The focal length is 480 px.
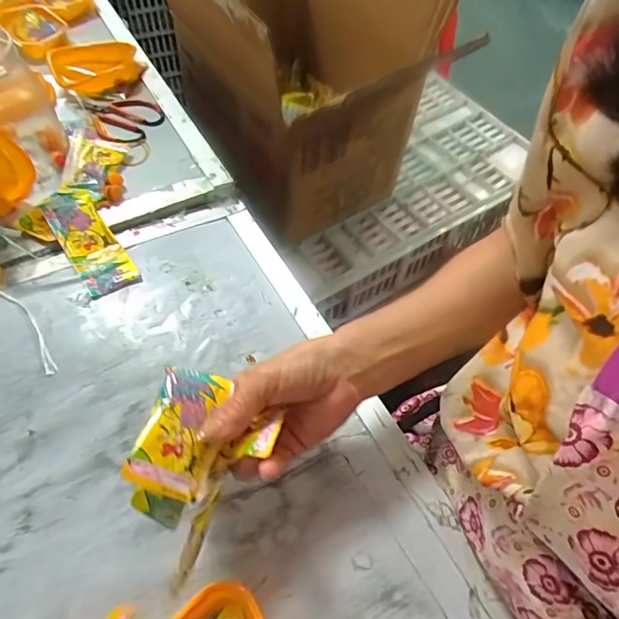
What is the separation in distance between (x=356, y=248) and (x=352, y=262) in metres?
0.035

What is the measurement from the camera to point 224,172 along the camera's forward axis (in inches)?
21.57

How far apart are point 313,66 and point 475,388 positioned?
0.731m

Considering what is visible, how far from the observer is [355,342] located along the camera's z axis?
0.349 metres

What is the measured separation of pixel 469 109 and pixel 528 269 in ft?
2.692

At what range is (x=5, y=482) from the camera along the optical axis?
36.5 centimetres

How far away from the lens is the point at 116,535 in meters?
0.357

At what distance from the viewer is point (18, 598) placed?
33.2cm

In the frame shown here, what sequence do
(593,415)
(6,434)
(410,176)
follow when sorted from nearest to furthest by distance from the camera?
1. (593,415)
2. (6,434)
3. (410,176)

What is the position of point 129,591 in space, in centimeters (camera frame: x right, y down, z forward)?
(-12.8, 19.9, 34.1)

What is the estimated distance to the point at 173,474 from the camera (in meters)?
0.288

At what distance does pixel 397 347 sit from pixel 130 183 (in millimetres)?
356

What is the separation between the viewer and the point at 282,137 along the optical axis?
662mm

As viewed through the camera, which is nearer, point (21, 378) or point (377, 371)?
point (377, 371)

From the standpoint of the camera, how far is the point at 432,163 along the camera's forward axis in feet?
2.999

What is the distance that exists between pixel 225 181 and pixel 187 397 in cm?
30.5

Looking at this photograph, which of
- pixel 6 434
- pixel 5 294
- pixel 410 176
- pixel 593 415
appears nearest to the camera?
pixel 593 415

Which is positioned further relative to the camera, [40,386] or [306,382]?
[40,386]

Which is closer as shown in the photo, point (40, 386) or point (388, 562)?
point (388, 562)

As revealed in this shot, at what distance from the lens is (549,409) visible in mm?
250

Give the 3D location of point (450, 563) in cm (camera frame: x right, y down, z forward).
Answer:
(10.5, 18.9, 35.8)

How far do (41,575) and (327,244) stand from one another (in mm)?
606

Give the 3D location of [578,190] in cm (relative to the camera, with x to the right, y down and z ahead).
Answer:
(13.4, -5.9, 24.0)
